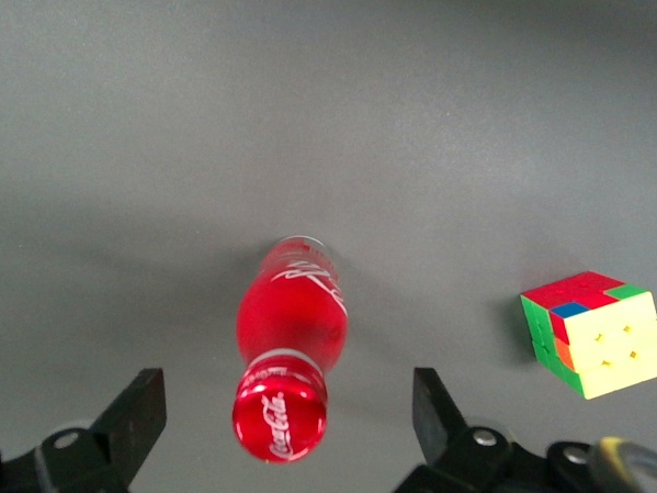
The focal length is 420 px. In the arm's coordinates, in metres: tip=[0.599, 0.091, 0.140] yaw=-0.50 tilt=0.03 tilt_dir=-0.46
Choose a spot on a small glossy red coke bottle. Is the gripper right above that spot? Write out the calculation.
Small glossy red coke bottle: pixel (287, 335)
Spot straight below the gripper: (284, 376)
Error right in the picture ≈ 0.002 m
Error up in the picture ≈ 0.016 m
Picture right, in the arm's axes = (cos(yaw), sin(yaw)) = (cos(-0.50), sin(-0.50)) = (0.878, -0.479)
Picture up, in the arm's axes = (-sin(yaw), cos(yaw)) = (0.479, 0.878)
Move = error right × picture right + error up × picture up = 0.002 × (0.878, -0.479) + 0.016 × (0.479, 0.878) = (0.009, 0.013) m
Goal = tip + move = (0.599, 0.091) + (0.009, 0.013) = (0.608, 0.104) m
Length of the move = √(0.009² + 0.013²) = 0.016 m
Lined up (within 0.02 m)? 0.016 < 0.02, so yes
